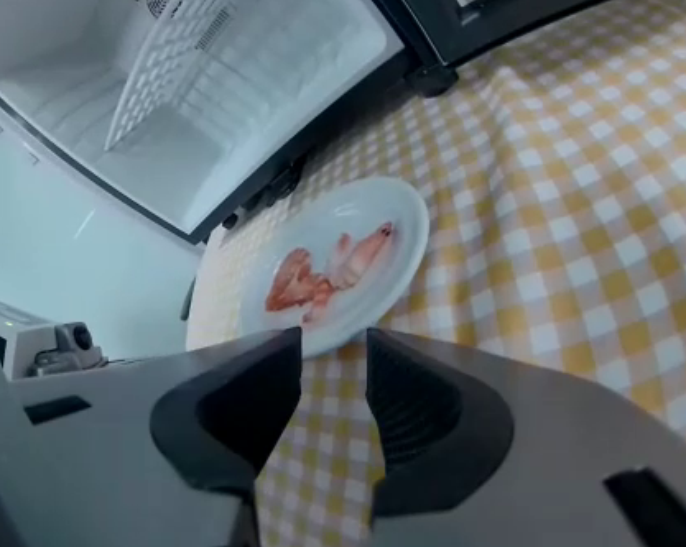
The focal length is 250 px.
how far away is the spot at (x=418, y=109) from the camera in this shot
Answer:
Approx. 174 mm.
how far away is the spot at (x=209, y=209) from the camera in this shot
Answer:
Approx. 299 mm.
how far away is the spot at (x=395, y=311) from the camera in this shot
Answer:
Approx. 129 mm.
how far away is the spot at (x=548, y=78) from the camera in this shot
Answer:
Approx. 95 mm.
